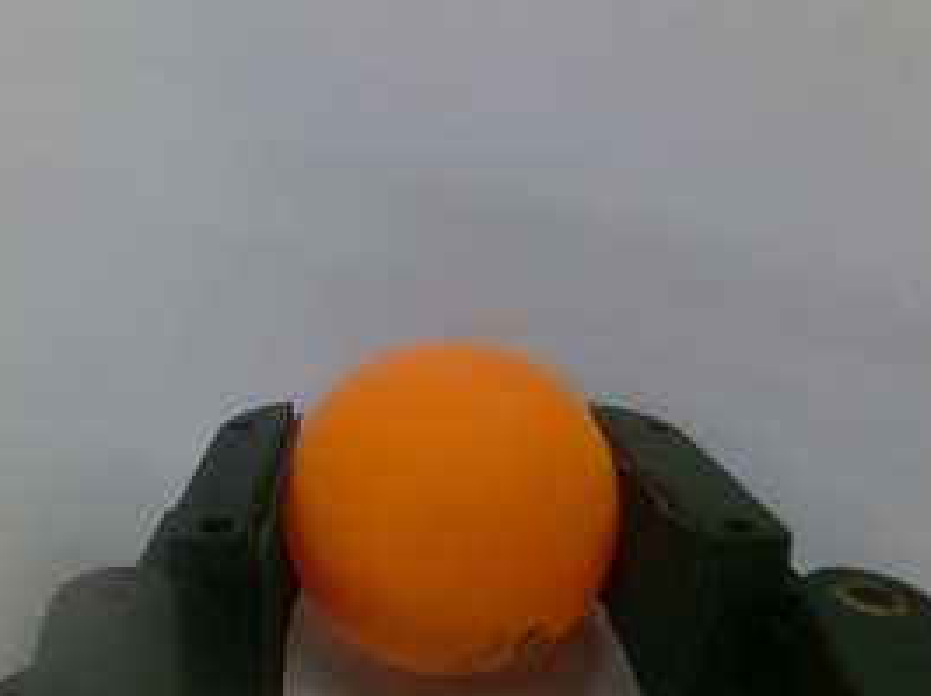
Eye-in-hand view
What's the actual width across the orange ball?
About 1.4 in across.
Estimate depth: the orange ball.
I'd say 2.8 in.
